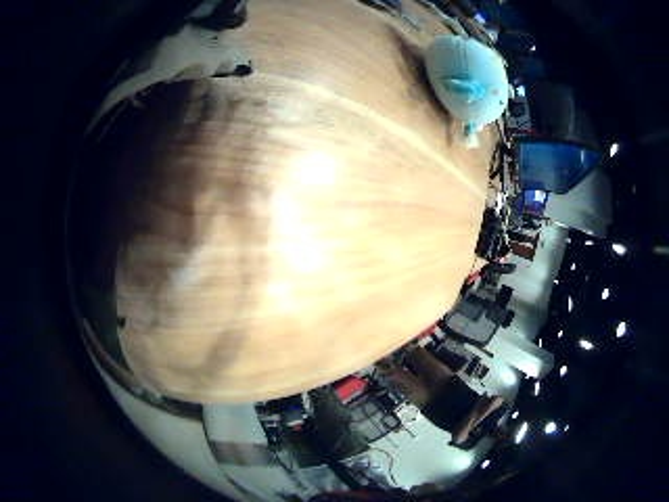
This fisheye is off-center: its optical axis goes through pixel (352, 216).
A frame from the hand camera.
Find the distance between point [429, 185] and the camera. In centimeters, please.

Close to 16.3 cm.

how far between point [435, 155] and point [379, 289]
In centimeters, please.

I'd say 16.7 cm.

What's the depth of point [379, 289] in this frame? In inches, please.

Depth: 6.3 in.

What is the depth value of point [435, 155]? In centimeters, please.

About 15.9 cm from the camera.

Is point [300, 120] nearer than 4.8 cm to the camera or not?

nope

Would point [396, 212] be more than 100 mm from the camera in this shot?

yep

